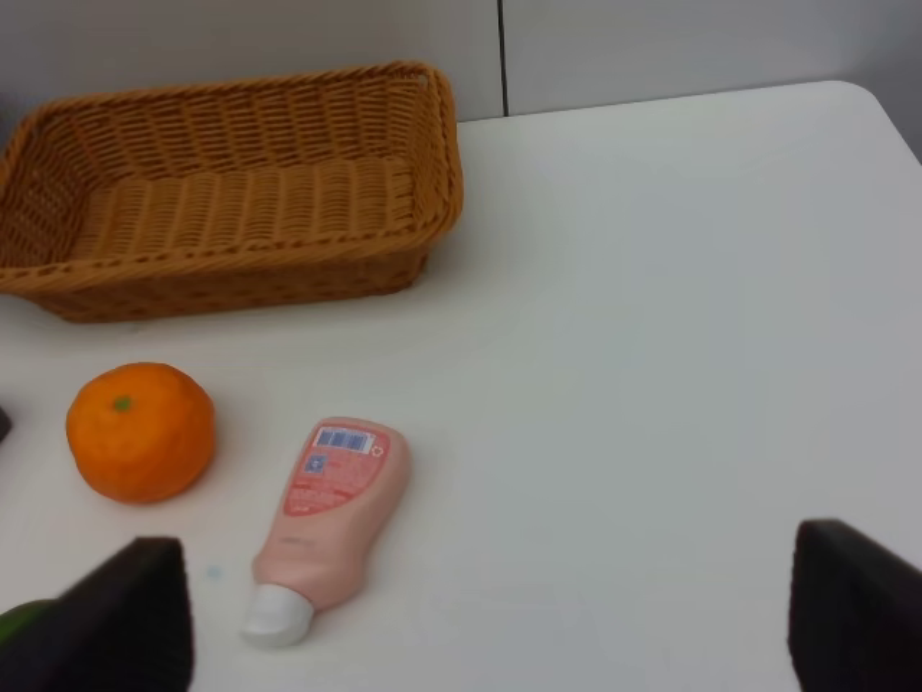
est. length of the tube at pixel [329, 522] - 10.8cm
